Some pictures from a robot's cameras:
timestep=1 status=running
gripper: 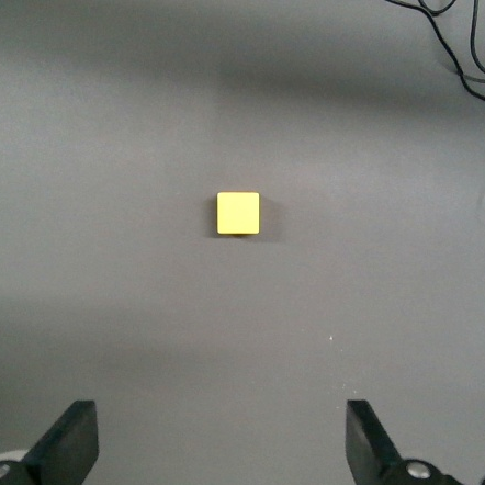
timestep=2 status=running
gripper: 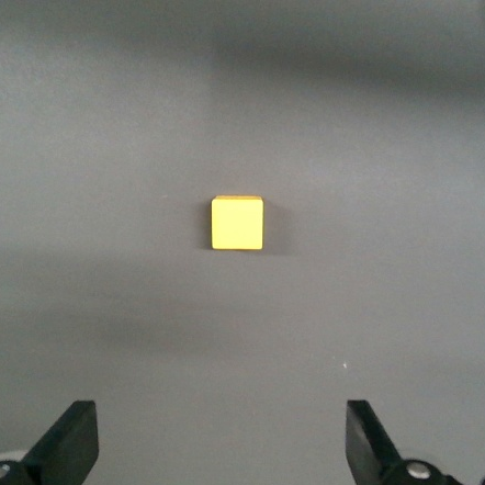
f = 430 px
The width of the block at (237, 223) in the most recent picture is 0.053 m.
